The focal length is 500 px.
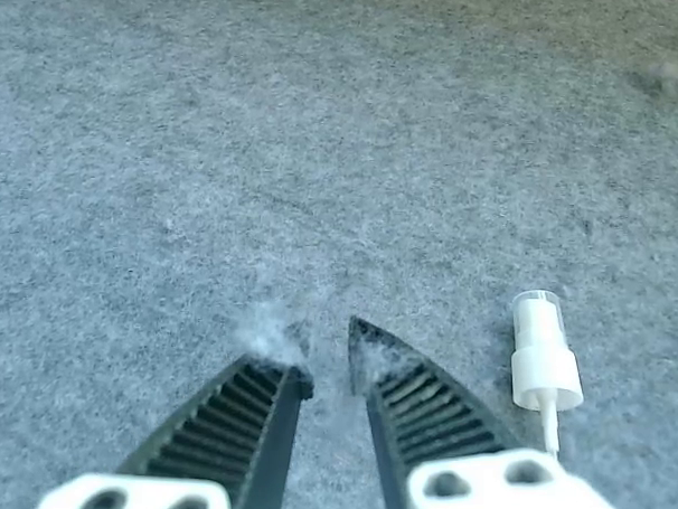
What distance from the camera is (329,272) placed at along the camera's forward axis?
0.703 feet

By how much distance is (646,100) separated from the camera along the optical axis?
0.917 feet

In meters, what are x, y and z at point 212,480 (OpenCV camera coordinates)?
(-0.020, 0.036, 0.082)

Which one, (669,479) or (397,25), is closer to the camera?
(669,479)

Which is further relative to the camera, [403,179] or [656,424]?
[403,179]

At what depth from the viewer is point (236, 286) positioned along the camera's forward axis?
0.687 feet

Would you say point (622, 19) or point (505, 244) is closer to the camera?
point (505, 244)

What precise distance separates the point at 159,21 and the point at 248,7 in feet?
0.18

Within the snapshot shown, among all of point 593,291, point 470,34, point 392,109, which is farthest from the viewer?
point 470,34

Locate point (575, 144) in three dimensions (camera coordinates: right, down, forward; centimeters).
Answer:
(12.2, -5.6, 25.9)

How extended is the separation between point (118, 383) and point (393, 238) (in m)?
0.12

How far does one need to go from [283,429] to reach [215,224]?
14.0 centimetres

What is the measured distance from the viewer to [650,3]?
33.5 centimetres

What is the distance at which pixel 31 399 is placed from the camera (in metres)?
0.18

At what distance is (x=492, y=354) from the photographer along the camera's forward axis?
0.20 meters

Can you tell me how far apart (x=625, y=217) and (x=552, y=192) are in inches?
1.34

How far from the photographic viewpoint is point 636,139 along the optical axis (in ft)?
0.86

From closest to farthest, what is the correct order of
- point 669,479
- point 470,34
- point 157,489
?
point 157,489
point 669,479
point 470,34

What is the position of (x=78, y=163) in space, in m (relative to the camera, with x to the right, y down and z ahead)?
(-0.126, -0.044, 0.247)

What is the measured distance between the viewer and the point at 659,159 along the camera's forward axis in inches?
9.99

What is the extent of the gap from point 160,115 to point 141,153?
0.03 meters

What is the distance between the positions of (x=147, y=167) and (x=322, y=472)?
0.16 meters

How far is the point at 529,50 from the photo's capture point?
30.4cm
